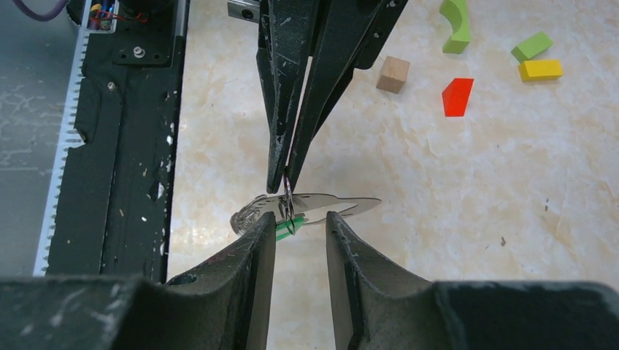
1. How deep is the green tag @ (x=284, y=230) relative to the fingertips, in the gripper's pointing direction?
0.2in
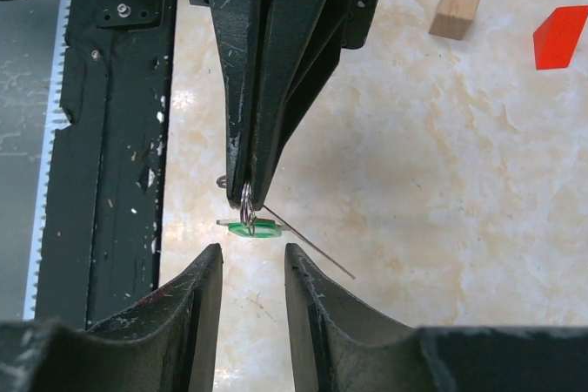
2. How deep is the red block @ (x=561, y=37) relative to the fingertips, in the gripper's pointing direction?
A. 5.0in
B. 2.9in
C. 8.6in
C. 8.6in
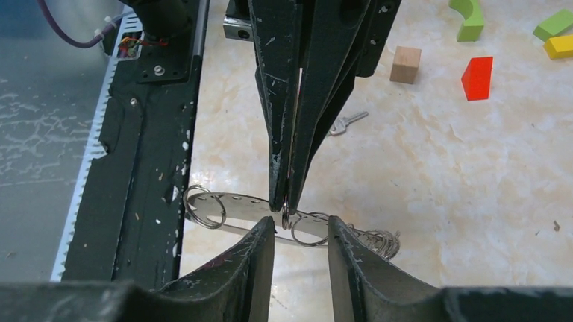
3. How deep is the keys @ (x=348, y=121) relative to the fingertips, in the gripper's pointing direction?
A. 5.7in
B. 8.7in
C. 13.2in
B. 8.7in
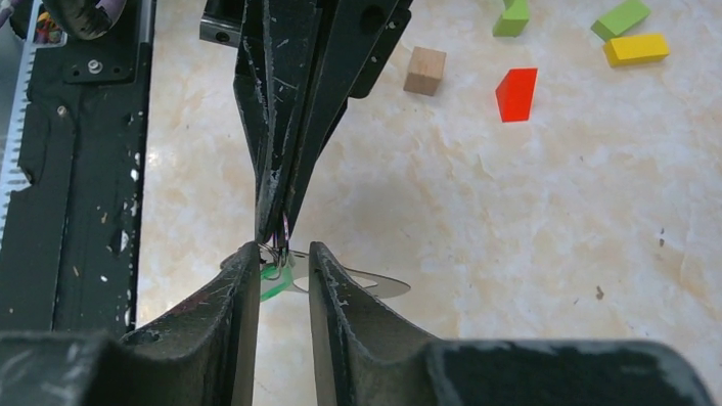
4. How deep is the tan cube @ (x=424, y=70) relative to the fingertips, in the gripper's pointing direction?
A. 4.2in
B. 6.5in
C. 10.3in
C. 10.3in
